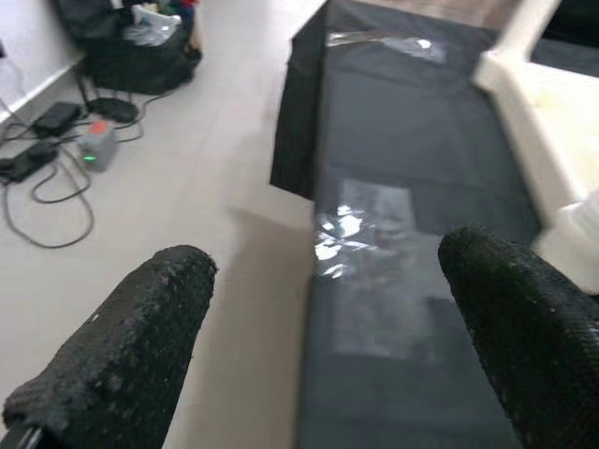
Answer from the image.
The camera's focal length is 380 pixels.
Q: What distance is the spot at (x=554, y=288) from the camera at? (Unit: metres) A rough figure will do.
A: Around 0.07 metres.
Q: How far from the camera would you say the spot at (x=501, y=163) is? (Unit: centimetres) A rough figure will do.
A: Looks like 42 centimetres.
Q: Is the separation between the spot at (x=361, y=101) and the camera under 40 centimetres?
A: no
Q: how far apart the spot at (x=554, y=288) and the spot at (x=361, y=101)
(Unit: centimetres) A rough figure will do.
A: Around 44 centimetres, point to point.
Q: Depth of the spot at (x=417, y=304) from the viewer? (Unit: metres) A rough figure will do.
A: 0.28 metres or so.
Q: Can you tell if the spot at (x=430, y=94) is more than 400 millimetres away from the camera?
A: yes
